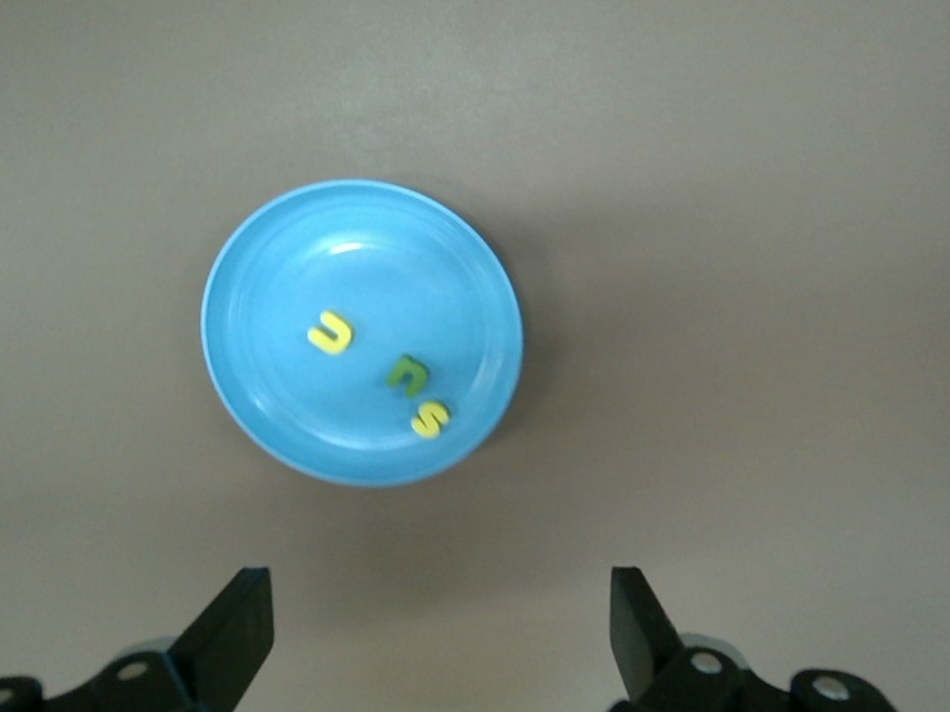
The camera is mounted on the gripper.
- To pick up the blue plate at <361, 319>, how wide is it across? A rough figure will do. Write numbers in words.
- Twenty centimetres.
